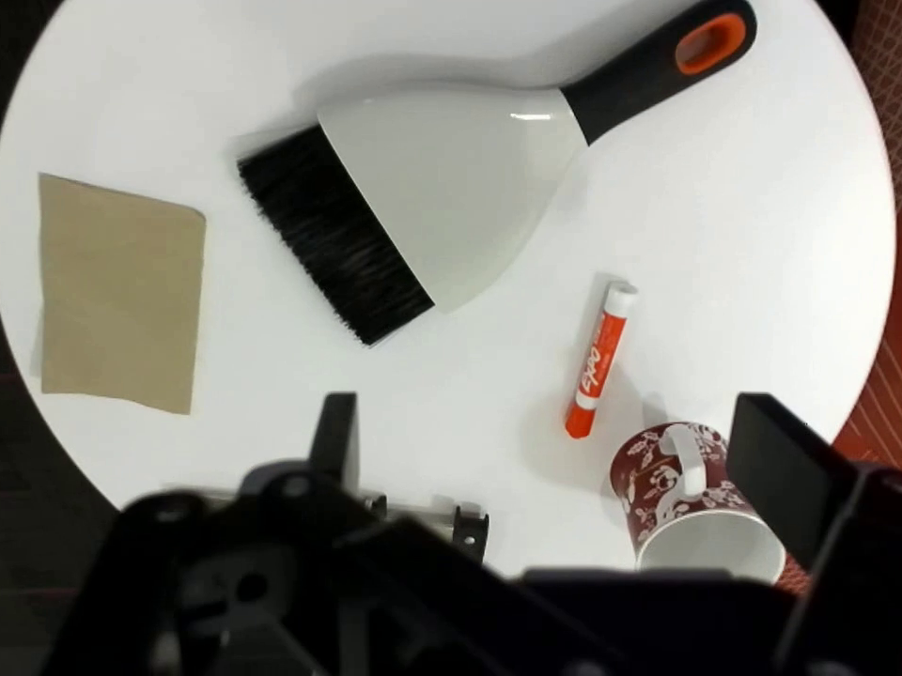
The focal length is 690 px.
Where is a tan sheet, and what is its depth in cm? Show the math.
Location: (119, 297)
Edge pixels: (42, 289), (200, 300)
Span in the image = sqrt((200 - 42)^2 + (300 - 289)^2) = 158 px
Real span ≈ 10.8 cm
Depth = focal length * real span / span in the image = 690 * 10.8 / 158 = 47.2 cm
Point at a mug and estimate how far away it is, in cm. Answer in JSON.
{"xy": [657, 480], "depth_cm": 45.5}
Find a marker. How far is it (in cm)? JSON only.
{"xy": [597, 362], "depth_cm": 45.7}
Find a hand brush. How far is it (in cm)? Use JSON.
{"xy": [455, 202], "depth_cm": 39.5}
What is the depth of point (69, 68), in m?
0.399
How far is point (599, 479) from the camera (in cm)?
53.0
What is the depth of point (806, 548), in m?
0.130
